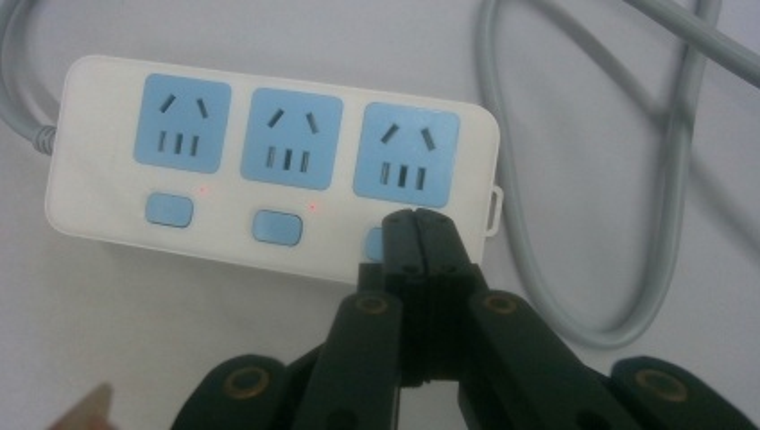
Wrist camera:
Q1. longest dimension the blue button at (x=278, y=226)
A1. The longest visible dimension of the blue button at (x=278, y=226) is 1.8 centimetres.

